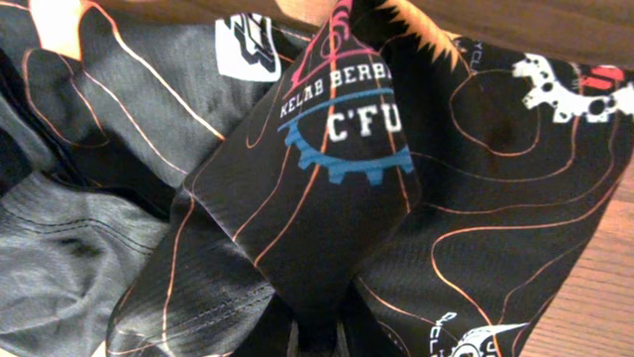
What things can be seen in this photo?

There is black printed fabric with thin orange lines, some plain dark grey material at the left, and a brown wooden surface.

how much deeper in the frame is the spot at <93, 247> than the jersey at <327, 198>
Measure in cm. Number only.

6.6

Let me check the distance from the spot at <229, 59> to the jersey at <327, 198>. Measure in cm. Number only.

6.4

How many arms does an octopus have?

An octopus has eight arms.

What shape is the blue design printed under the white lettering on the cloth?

It is shaped like part of a gear, with a curved band and square teeth.

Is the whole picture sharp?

No, the picture looks somewhat soft, and small details are hard to make out.

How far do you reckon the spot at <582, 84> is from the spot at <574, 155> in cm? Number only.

2.4

